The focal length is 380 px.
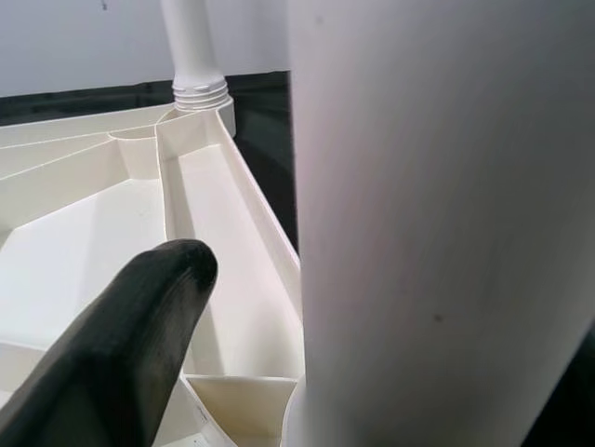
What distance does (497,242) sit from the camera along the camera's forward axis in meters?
0.055

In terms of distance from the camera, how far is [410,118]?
1.82 inches

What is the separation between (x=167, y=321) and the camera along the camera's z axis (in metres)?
0.067

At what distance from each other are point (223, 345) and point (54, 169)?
0.210m

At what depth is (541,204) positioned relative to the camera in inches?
2.10

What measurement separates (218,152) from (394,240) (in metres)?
0.302

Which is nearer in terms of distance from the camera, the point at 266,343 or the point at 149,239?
the point at 266,343

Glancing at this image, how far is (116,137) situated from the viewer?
31.5 cm

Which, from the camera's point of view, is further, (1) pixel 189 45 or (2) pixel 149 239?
(1) pixel 189 45

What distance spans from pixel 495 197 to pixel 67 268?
0.239 meters

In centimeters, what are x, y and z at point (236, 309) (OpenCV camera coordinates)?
(-2.8, 4.3, 17.5)

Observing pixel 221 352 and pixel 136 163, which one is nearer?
pixel 221 352

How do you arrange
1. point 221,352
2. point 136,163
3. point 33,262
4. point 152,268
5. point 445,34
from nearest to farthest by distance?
point 445,34 < point 152,268 < point 221,352 < point 33,262 < point 136,163

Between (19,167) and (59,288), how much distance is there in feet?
0.478

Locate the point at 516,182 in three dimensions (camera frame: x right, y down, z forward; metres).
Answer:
(0.030, -0.005, 0.050)

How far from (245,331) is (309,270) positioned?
0.346 ft

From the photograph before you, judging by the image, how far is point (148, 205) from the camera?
0.282 meters

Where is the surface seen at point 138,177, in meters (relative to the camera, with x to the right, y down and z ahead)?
(-0.133, -0.034, 0.315)

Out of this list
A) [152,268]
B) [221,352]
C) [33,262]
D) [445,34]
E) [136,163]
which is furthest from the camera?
[136,163]

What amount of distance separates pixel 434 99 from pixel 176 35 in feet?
1.127

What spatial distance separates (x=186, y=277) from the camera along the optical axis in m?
0.077

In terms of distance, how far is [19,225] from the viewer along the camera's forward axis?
259 mm

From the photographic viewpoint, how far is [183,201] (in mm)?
272
